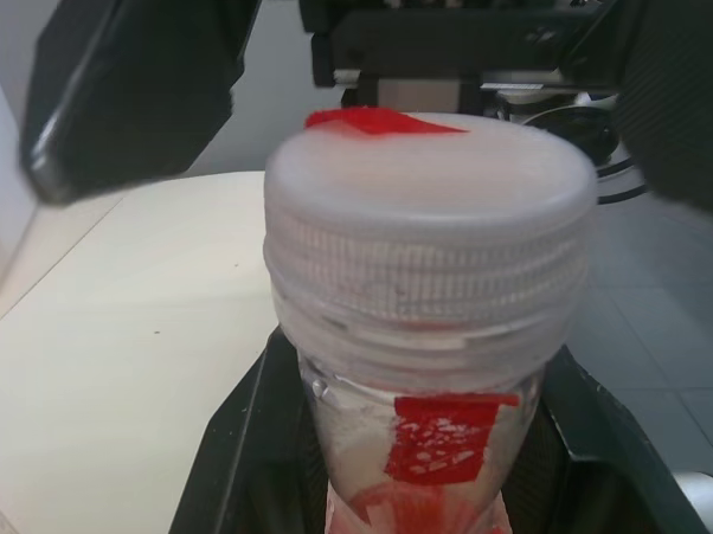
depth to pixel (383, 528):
2.5 inches
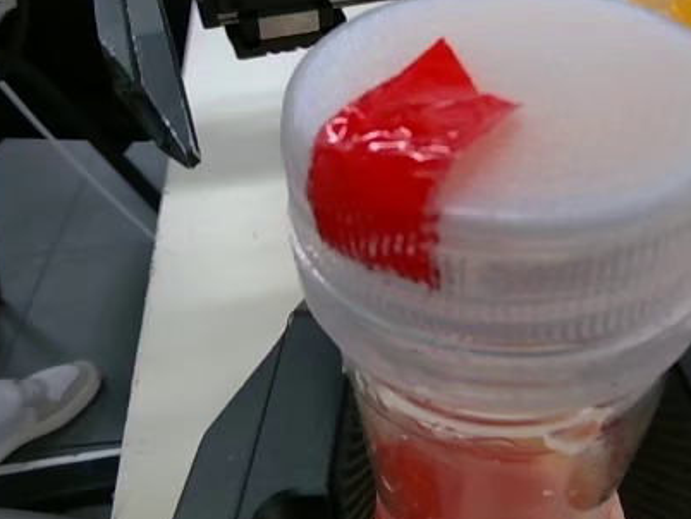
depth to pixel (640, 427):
2.6 inches
